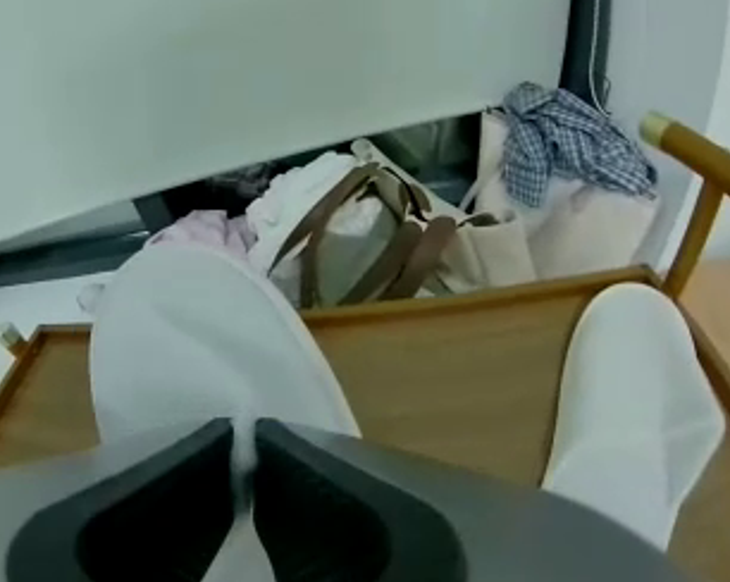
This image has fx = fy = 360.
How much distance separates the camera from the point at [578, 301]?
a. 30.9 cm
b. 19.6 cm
a

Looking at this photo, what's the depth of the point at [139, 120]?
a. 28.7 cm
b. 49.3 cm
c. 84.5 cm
b

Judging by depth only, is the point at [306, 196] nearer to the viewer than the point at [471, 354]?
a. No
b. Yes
a

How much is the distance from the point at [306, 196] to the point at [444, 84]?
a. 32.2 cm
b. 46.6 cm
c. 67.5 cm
a

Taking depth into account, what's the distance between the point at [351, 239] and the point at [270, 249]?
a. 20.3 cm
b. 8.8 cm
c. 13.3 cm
c

